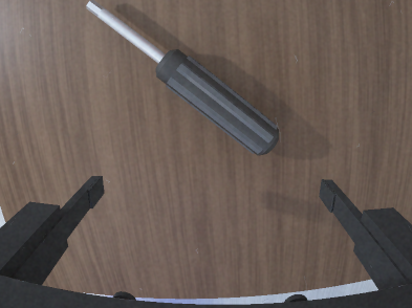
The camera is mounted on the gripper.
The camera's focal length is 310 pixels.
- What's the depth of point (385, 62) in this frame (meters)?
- About 0.165m
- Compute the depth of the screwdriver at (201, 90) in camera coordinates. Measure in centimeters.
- About 15.7cm
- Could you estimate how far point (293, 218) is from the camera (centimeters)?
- About 20.1cm
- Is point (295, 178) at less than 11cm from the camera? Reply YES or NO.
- NO
